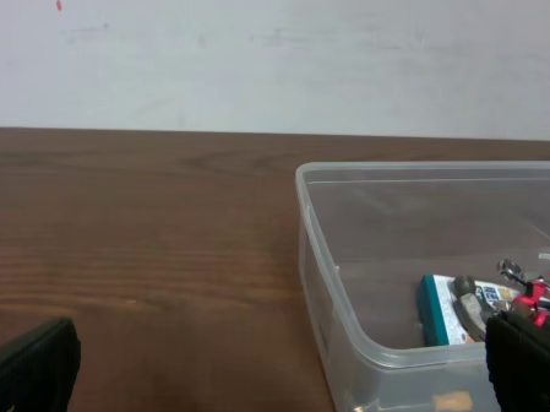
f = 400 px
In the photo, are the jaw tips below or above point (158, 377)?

above

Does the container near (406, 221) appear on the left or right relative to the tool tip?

right

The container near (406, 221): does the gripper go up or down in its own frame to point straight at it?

down

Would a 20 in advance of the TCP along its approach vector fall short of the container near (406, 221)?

nope

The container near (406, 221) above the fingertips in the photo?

yep

